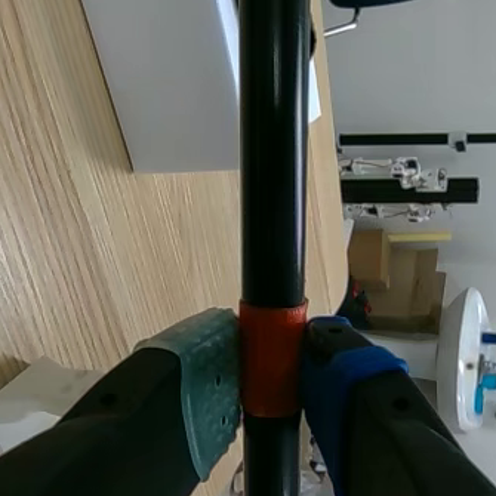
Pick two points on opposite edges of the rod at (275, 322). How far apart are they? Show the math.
Real size: about 1.1 cm
Edges: (240, 322), (301, 322)
Size in the image = 301 - 240 = 61 px
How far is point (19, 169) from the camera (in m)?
0.266
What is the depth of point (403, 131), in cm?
213.5
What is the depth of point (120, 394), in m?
0.084
